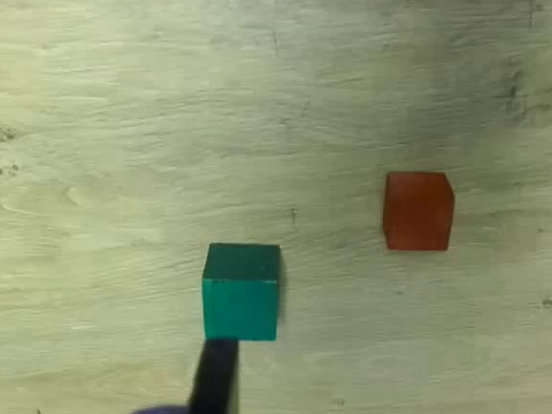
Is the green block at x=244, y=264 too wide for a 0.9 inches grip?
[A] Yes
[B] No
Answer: [A]
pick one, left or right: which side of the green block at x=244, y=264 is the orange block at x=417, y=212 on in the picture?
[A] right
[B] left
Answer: [A]
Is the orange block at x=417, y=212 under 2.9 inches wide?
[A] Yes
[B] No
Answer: [A]
